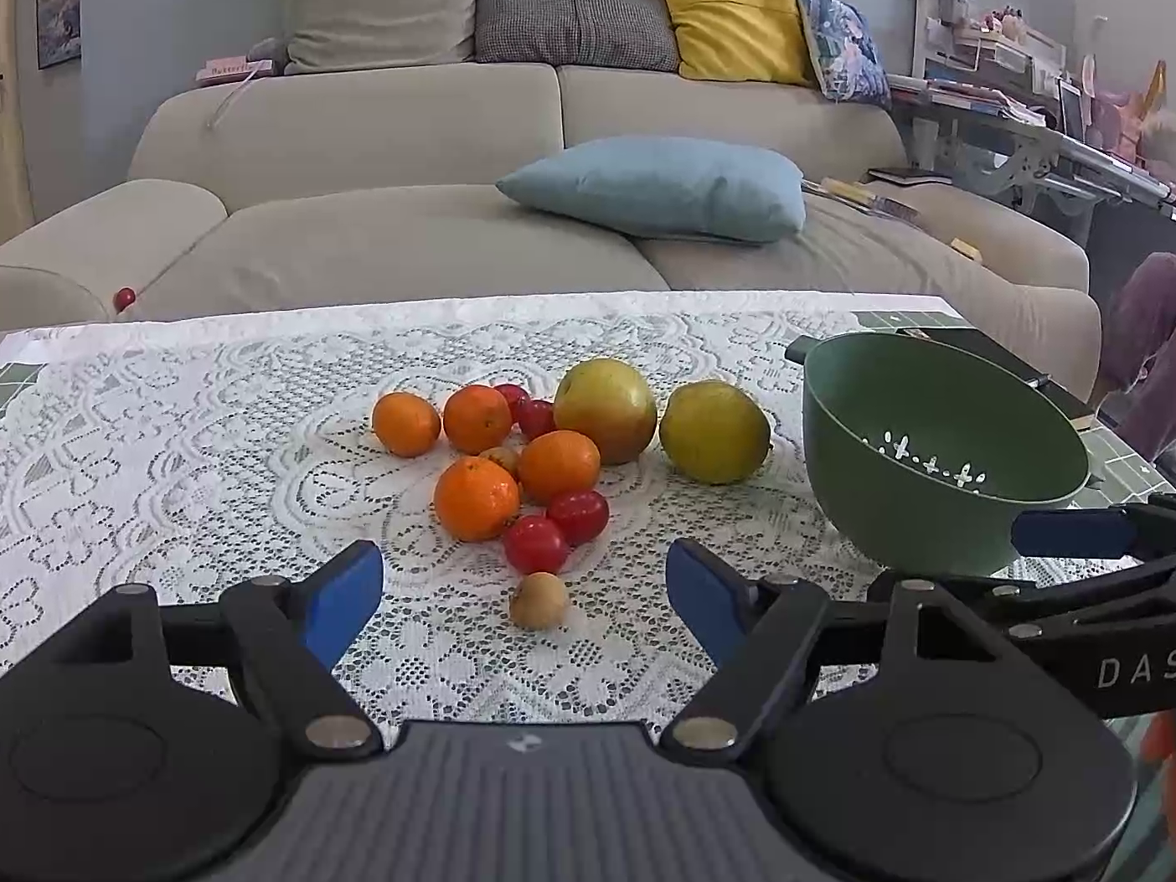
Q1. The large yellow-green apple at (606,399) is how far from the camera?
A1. Roughly 0.369 m

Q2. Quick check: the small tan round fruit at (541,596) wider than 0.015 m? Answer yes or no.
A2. Yes

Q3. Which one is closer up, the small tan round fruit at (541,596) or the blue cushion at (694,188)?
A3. The small tan round fruit

